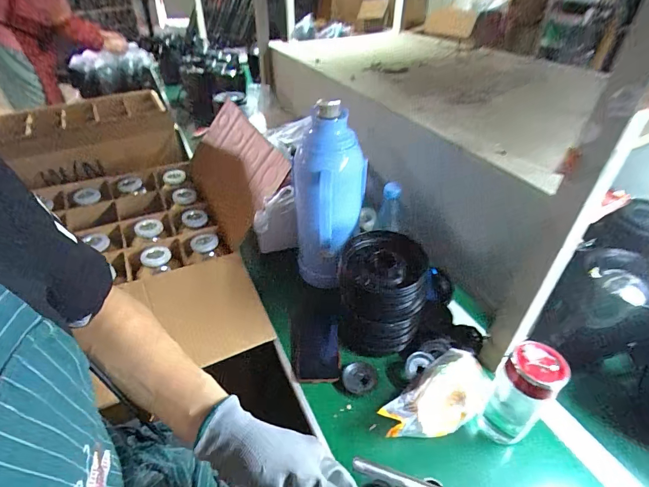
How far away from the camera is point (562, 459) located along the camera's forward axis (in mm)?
545

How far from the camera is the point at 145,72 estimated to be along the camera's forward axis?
197.4cm

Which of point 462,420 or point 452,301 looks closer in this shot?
point 462,420

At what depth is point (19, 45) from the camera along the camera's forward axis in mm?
1962

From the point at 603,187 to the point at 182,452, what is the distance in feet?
2.000

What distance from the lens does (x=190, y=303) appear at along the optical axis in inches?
29.22

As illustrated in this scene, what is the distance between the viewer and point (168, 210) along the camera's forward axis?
2.989 ft

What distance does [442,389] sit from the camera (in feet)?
1.846

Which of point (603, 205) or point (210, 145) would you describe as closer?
point (603, 205)

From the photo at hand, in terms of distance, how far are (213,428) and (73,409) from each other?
0.118 metres

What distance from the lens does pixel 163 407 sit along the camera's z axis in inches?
13.81

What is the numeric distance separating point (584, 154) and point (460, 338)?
394 millimetres

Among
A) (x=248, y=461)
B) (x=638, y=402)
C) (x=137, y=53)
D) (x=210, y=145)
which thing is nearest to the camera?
(x=248, y=461)

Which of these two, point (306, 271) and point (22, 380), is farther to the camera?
point (306, 271)

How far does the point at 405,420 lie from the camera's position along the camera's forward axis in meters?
0.521

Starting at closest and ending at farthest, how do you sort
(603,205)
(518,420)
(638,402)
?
1. (603,205)
2. (518,420)
3. (638,402)

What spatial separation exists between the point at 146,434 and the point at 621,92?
673 mm

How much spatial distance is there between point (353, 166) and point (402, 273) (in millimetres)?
217

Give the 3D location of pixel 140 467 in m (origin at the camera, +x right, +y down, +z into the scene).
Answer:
(-0.213, 0.259, 0.425)

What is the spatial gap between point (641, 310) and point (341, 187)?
52.8cm

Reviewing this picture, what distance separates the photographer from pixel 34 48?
6.598 feet

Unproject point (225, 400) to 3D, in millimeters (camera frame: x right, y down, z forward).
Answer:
(-93, 147, 345)

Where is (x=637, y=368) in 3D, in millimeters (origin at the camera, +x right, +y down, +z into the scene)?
(513, 206, 606)
